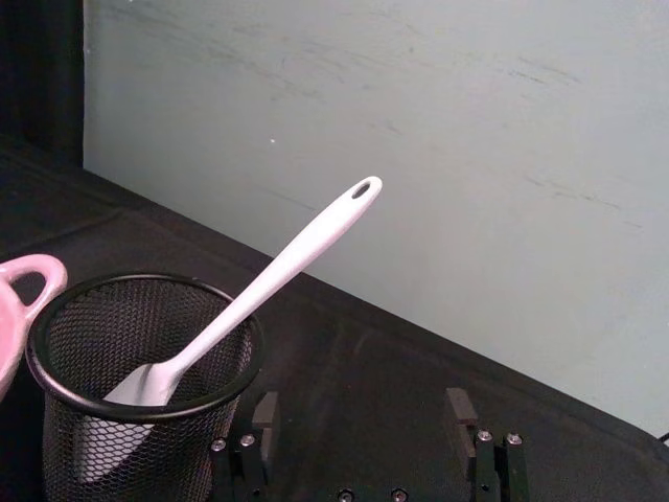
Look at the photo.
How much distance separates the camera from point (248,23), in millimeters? 664
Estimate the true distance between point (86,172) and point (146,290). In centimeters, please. 36.3
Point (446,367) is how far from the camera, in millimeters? 374
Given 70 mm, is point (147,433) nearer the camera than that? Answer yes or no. no
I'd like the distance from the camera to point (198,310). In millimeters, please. 209
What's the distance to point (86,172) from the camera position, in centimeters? 47.9
